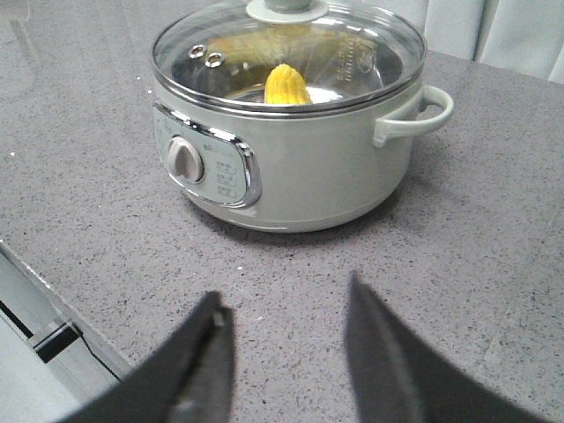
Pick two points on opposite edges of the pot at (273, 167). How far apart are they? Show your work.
Physical size ≈ 23.2 cm
Edges: (154, 116), (449, 116)
Size in the image = 449 - 154 = 295 px
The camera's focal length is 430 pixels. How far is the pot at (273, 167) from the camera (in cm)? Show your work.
Distance = focal length · physical size / size in the image = 430 · 23.2 / 295 = 33.8 cm
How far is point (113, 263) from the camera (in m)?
0.39
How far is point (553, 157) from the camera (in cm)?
48.9
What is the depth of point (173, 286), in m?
0.37
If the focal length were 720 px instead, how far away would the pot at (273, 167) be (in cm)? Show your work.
Distance = focal length · physical size / size in the image = 720 · 23.2 / 295 = 56.6 cm
